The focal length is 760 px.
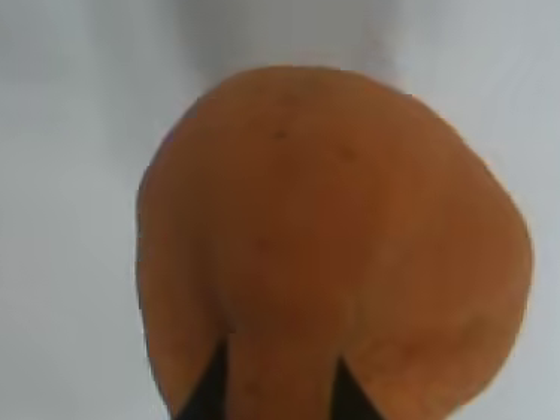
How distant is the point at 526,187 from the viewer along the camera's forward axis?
27.9 cm

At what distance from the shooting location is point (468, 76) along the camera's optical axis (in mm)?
271

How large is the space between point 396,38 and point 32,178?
0.501ft

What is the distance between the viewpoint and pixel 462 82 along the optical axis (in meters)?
0.272

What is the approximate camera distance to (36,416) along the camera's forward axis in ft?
1.084

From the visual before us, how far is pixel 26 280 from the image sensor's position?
1.041 feet

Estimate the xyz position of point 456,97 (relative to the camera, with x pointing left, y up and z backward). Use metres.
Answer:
(-0.063, 0.040, -0.274)

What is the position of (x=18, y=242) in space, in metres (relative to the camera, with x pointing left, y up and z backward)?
(0.107, -0.013, -0.314)

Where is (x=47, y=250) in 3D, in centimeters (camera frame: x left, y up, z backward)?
(9.5, -1.6, -31.3)

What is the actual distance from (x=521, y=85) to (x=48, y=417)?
0.234 metres

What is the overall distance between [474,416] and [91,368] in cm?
15.6

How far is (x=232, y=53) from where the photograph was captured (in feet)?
0.922

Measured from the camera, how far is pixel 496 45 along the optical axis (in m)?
0.267

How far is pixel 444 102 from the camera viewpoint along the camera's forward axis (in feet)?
0.903

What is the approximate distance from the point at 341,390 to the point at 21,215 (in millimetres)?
239

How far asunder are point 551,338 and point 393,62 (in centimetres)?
11.9

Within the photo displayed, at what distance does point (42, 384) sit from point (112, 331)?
4.2cm

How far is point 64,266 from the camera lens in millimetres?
313
